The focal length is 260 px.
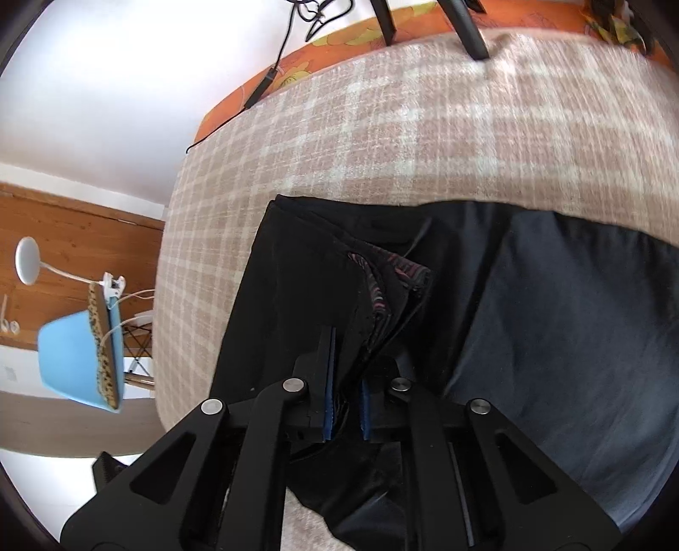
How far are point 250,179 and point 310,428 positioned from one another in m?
0.227

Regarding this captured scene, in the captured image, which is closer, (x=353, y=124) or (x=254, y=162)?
(x=353, y=124)

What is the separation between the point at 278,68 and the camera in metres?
0.256

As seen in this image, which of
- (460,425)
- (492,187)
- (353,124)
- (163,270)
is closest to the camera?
(460,425)

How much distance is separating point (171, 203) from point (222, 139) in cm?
19.1

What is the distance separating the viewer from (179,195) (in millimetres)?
374

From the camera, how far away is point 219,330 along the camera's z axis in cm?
23.3

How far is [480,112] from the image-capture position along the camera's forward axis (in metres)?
0.114

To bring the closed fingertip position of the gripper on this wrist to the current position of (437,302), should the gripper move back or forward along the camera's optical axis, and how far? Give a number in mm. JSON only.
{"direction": "back", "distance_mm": 20}

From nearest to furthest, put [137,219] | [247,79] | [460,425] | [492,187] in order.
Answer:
[460,425], [492,187], [247,79], [137,219]

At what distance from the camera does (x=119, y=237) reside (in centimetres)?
106.8

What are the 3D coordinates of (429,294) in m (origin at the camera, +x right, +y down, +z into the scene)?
(0.038, 0.010, 0.111)

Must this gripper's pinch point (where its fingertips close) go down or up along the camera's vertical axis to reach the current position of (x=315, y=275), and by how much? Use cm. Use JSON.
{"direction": "up", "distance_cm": 3.4}

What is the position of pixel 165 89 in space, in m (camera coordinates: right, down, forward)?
(-0.314, -0.322, 0.306)

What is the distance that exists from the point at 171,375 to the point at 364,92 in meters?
0.416

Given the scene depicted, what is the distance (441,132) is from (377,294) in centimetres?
10.1

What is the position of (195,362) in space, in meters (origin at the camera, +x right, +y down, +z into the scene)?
(-0.170, 0.107, 0.259)

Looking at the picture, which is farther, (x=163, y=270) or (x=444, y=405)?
(x=163, y=270)

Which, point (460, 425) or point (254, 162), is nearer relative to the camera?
point (460, 425)

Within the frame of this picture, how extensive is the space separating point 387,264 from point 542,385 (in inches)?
3.45

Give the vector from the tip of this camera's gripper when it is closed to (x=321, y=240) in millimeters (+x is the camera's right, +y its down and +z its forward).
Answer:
(-12, -52, 9)

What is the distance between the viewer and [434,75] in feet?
0.430

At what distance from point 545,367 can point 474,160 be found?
0.105 m

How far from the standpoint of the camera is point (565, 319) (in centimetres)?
7.6

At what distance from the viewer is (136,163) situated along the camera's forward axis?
65.4 centimetres

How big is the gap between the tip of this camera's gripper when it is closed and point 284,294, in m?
0.046

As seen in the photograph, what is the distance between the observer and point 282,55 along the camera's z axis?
0.842ft
